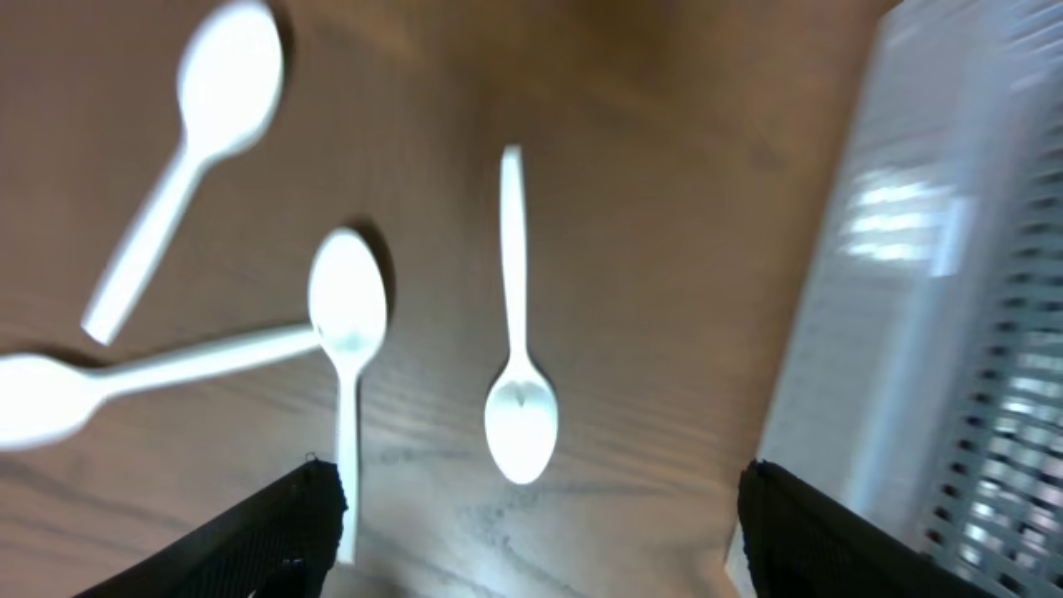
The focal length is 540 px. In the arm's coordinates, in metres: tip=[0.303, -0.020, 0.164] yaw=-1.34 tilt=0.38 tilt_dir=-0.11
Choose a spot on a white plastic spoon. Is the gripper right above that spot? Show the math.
White plastic spoon: pixel (349, 299)
Spot straight below the gripper: (485, 331)
Gap right in the picture ≈ -0.065 m
Gap up in the picture ≈ 0.016 m
Picture right, in the arm's axes = (cos(yaw), sin(yaw)) = (cos(-1.34), sin(-1.34)) = (0.229, -0.973)
Picture up, in the arm's axes = (-sin(yaw), cos(yaw)) = (0.973, 0.229)
Move = gap right × picture right + gap up × picture up = -0.065 × (0.229, -0.973) + 0.016 × (0.973, 0.229) = (0.001, 0.067) m
Goal = tip + move = (0.303, -0.020) + (0.001, 0.067) = (0.304, 0.047) m
Distance to move = √(0.001² + 0.067²) = 0.067 m
Lined up (within 0.02 m)? 0.067 ≥ 0.02, so no
